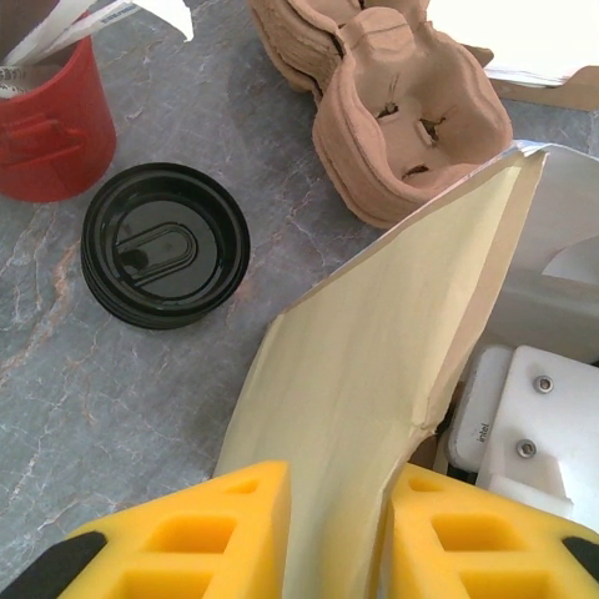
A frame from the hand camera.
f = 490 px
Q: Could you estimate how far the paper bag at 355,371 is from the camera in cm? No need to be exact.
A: Roughly 11 centimeters.
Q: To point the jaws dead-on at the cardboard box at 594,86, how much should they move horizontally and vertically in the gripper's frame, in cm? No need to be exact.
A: You'd move 22 centimeters right and 6 centimeters up.
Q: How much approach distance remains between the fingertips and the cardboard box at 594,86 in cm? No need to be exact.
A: About 39 centimeters.
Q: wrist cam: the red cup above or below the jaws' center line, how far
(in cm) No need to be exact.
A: You need 4 centimeters up.
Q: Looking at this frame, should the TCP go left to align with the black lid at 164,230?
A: Yes.
